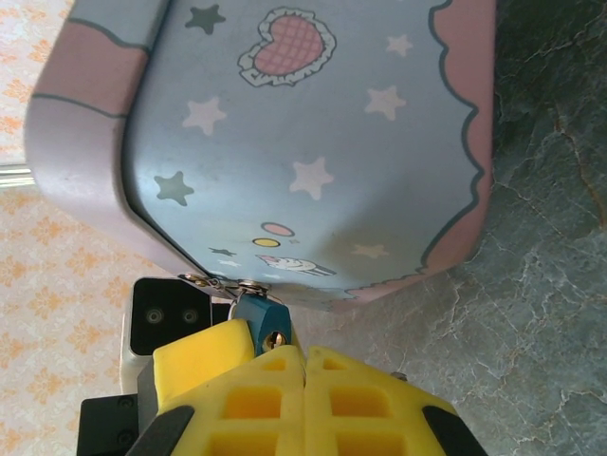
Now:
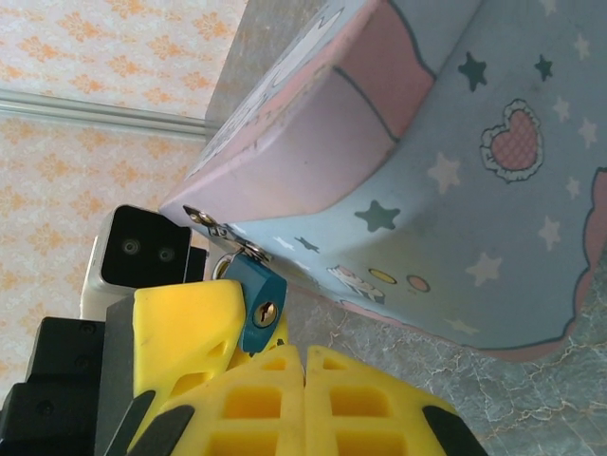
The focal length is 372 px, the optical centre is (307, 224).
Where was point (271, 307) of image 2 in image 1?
moved
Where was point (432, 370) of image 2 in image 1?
[518, 438]
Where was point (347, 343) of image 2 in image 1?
hidden
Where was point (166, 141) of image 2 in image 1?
hidden
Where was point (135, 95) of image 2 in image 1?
hidden
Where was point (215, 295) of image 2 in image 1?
moved
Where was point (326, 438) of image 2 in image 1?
on the gripper
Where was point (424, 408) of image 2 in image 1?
on the gripper
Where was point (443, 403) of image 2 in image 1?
on the gripper
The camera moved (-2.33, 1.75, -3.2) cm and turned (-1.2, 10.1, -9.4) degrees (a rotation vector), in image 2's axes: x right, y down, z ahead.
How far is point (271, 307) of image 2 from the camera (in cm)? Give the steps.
Match in image 1: it moved, so can't triangulate
Estimated depth ≈ 11.4 cm
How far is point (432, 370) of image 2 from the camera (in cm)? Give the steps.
Match in image 1: (518, 438)
Lens distortion: small
Corrected for the turn = (518, 438) rotated by (1.2, -10.1, 9.4) degrees = (404, 437)
Disparity in y = 437 − 370 = 67 px
Pixels from centre = 437 − 224 = 213 px
Depth = (focal length × move down − pixels from centre × move ahead) ÷ disparity = (372 × 1.75 − 213 × (-3.2)) ÷ 67 = (651 − (-681.6)) ÷ 67 = 1332.6 ÷ 67 = 19.9 cm
